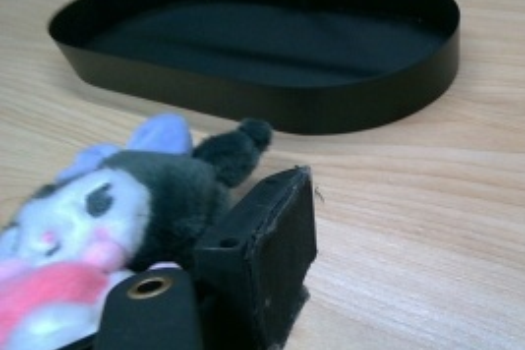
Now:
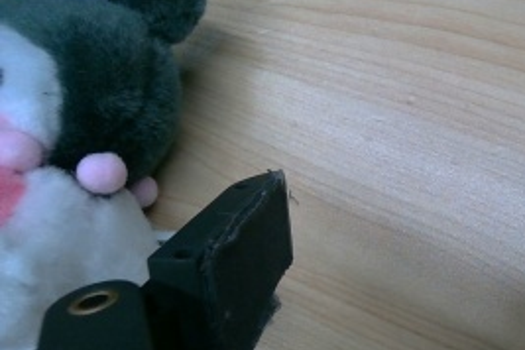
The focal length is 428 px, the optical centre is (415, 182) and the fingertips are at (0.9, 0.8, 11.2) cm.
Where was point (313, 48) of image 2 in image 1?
[339, 194]
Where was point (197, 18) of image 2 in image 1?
[251, 170]
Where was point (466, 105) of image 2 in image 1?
[467, 233]
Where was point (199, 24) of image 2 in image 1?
[252, 175]
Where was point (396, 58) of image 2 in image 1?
[406, 199]
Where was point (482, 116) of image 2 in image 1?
[480, 241]
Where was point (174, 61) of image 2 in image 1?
[230, 200]
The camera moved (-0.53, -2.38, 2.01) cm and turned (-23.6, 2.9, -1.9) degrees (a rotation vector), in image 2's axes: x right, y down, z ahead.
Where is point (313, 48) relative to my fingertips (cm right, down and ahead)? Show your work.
Same point in image 1: (339, 194)
Lens distortion: small
Corrected for the turn = (339, 194) rotated by (23.6, -2.9, 1.9) degrees = (312, 5)
Disparity in y = 5 - 48 = -43 px
Pixels from centre = 5 - 182 = -177 px
Depth = (focal length * move down - pixels from centre * move ahead) / disparity = (428 * (-2.38) - (-177) * 2.01) / (-43) = (-1018.64 - (-355.77)) / (-43) = -662.87 / (-43) = 15.4 cm
Right of the camera = (x - centre x) * depth / focal length = (313 - 415) * 15.4 / 428 = -3.7 cm
Down from the camera = (y - centre y) * depth / focal length = (48 - 182) * 15.4 / 428 = -4.8 cm
Offset = (right, down, depth) - fingertips = (-3.7, -4.8, 15.4) - (0.9, 0.8, 11.2) = (-4.6, -5.6, 4.2) cm
If I closed now, would that point be between the fingertips? no
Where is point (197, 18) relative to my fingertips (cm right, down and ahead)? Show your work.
Same point in image 1: (251, 170)
Lens distortion: small
Corrected for the turn = (251, 170) rotated by (23.6, -2.9, 1.9) degrees = (210, -29)
Disparity in y = -29 - 18 = -47 px
Pixels from centre = -29 - 182 = -211 px
Depth = (focal length * move down - pixels from centre * move ahead) / disparity = (428 * (-2.38) - (-211) * 2.01) / (-47) = (-1018.64 - (-424.11)) / (-47) = -594.53 / (-47) = 12.6 cm
Right of the camera = (x - centre x) * depth / focal length = (197 - 415) * 12.6 / 428 = -6.4 cm
Down from the camera = (y - centre y) * depth / focal length = (18 - 182) * 12.6 / 428 = -4.8 cm
Offset = (right, down, depth) - fingertips = (-6.4, -4.8, 12.6) - (0.9, 0.8, 11.2) = (-7.3, -5.6, 1.4) cm
If I closed now, would that point be between the fingertips? no
